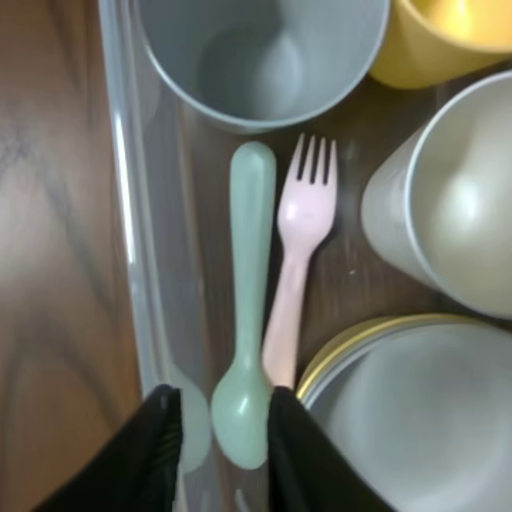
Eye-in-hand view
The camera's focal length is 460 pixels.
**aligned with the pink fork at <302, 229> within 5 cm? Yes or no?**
Yes

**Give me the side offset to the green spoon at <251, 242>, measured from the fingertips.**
Right by 1.4 cm

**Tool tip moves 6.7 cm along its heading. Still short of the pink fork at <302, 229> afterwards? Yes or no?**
Yes

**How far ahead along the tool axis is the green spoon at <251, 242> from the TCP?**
About 12.7 cm

